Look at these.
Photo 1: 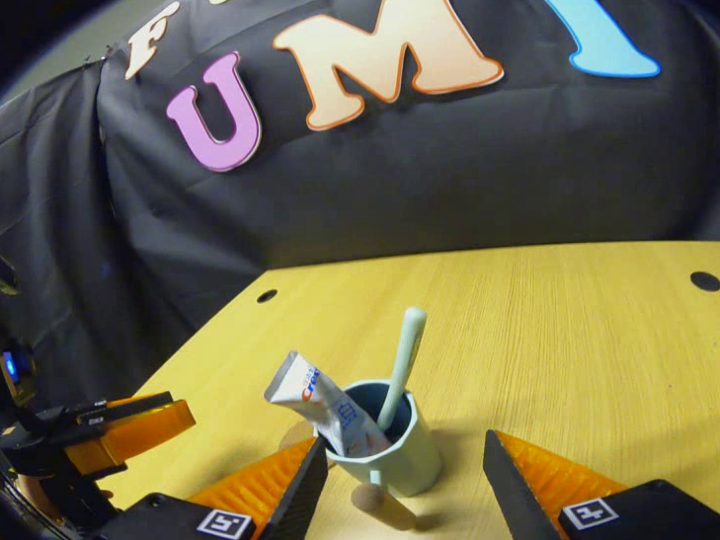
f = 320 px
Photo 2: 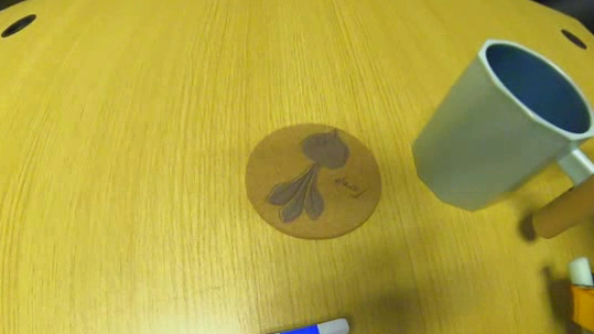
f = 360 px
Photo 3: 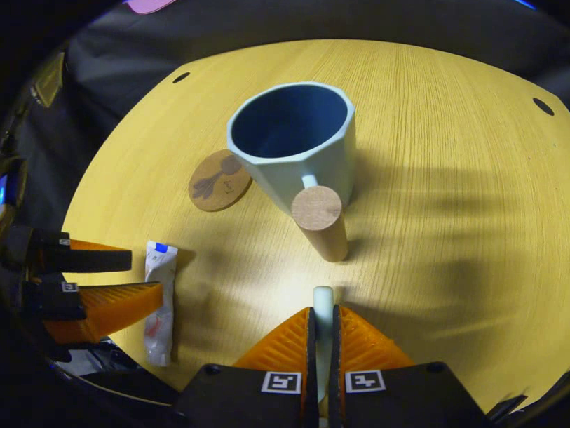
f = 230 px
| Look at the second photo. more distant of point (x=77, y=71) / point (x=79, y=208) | Point (x=77, y=71) |
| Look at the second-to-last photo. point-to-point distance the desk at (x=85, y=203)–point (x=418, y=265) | 21.3 cm |
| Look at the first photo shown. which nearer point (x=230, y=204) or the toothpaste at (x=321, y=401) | The toothpaste at (x=321, y=401) |
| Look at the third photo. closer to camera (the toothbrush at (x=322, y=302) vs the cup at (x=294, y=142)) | The toothbrush |
